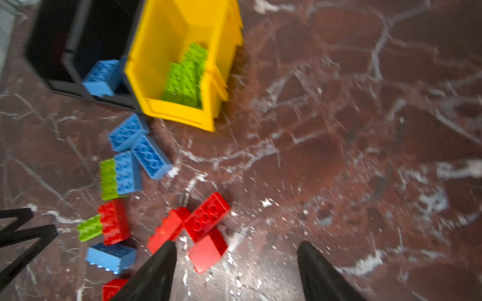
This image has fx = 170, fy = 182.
### Q: distance between the blue lego at (114, 257) and the red lego at (116, 231), in mm? Format: JSON
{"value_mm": 36}

